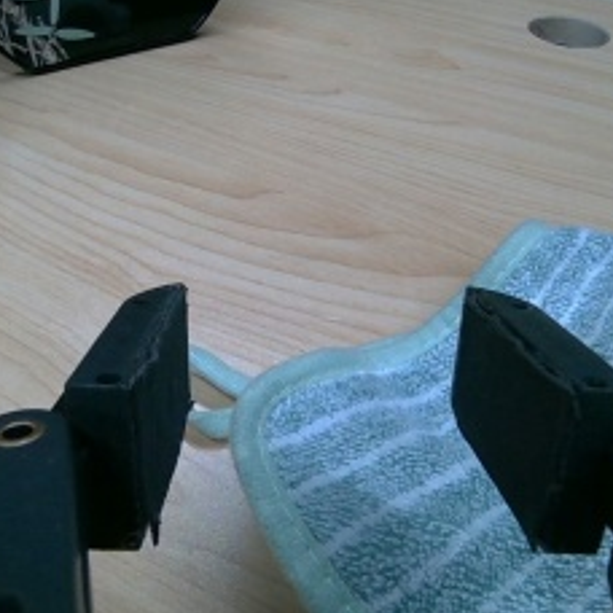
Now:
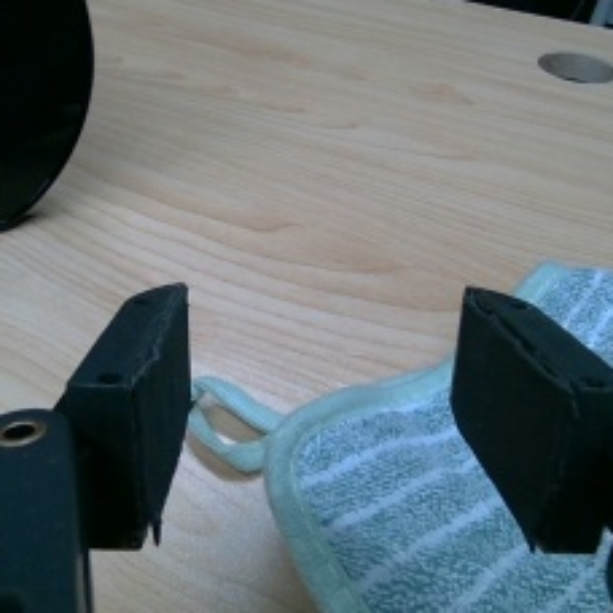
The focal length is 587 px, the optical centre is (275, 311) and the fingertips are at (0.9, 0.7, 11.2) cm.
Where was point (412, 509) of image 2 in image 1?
[385, 471]
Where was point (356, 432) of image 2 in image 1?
[329, 394]
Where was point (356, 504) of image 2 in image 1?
[326, 466]
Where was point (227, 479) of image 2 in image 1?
[199, 447]
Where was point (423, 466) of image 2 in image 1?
[397, 428]
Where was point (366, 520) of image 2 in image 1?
[337, 482]
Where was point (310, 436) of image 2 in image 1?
[280, 399]
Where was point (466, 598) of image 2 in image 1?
[438, 560]
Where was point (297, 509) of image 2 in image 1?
[263, 471]
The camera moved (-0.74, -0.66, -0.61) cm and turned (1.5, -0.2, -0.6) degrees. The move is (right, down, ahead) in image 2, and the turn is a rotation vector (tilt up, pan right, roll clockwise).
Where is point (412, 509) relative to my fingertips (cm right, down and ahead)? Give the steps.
In image 1: (385, 471)
Lens distortion: small
Corrected for the turn = (385, 471) rotated by (-1.5, 0.2, 0.6) degrees = (386, 489)
Parallax in x = 386 − 412 = -26 px
Pixels from centre = 386 − 275 = 111 px
Depth = (focal length × move right − pixels from centre × move ahead) / parallax = (587 × (-0.74) − 111 × (-0.61)) / (-26) = (-434.38 − (-67.71)) / (-26) = -366.67 / (-26) = 14.1 cm
Right of the camera = (x − centre x) × depth / focal length = (412 − 275) × 14.1 / 587 = 3.3 cm
Down from the camera = (y − centre y) × depth / focal length = (509 − 311) × 14.1 / 587 = 4.8 cm
Offset = (right, down, depth) − fingertips = (3.3, 4.8, 14.1) − (0.9, 0.7, 11.2) = (2.4, 4.1, 2.9) cm
Between the fingers? no
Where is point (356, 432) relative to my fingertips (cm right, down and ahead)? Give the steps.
In image 1: (329, 394)
Lens distortion: small
Corrected for the turn = (329, 394) rotated by (-1.5, 0.2, 0.6) degrees = (330, 410)
Parallax in x = 330 − 356 = -26 px
Pixels from centre = 330 − 275 = 55 px
Depth = (focal length × move right − pixels from centre × move ahead) / parallax = (587 × (-0.74) − 55 × (-0.61)) / (-26) = (-434.38 − (-33.55)) / (-26) = -400.83 / (-26) = 15.4 cm
Right of the camera = (x − centre x) × depth / focal length = (356 − 275) × 15.4 / 587 = 2.1 cm
Down from the camera = (y − centre y) × depth / focal length = (432 − 311) × 15.4 / 587 = 3.2 cm
Offset = (right, down, depth) − fingertips = (2.1, 3.2, 15.4) − (0.9, 0.7, 11.2) = (1.2, 2.5, 4.2) cm
Between the fingers? no
